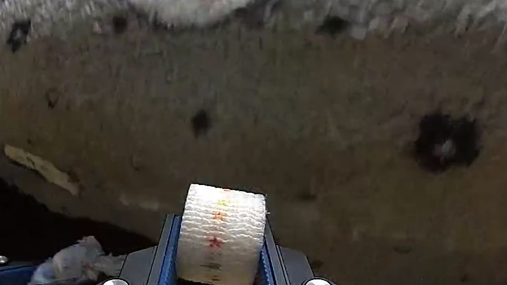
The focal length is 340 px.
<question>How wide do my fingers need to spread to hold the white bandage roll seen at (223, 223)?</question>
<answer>2.5 centimeters.</answer>
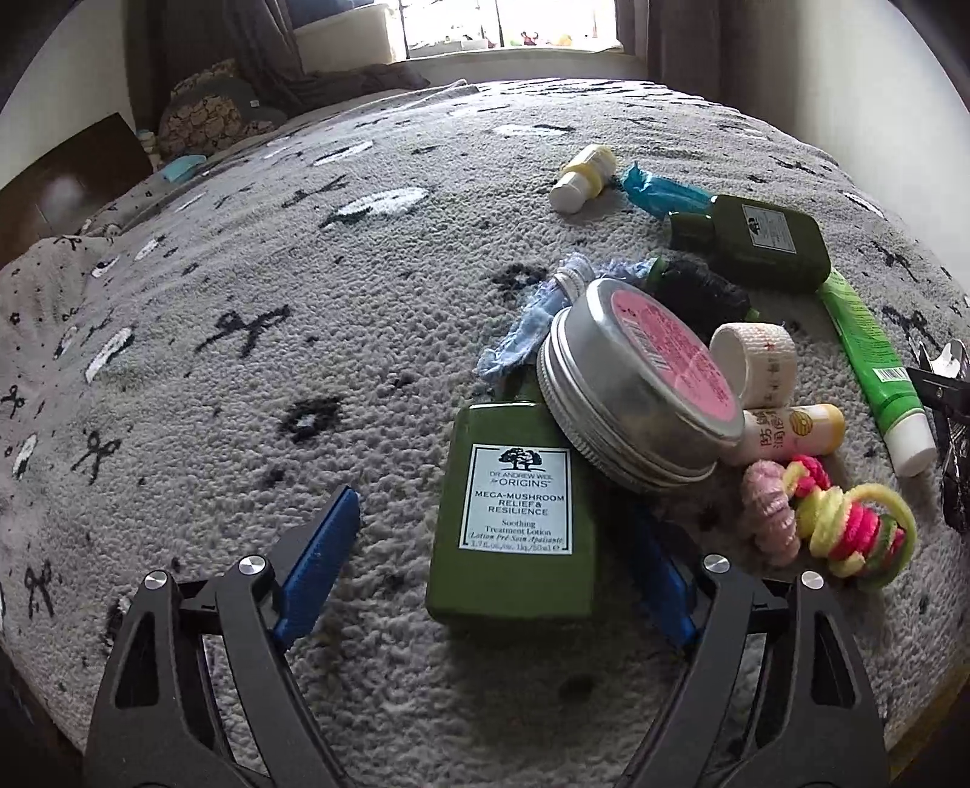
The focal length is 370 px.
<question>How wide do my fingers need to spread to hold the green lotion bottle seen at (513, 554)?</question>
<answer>3.6 centimeters.</answer>
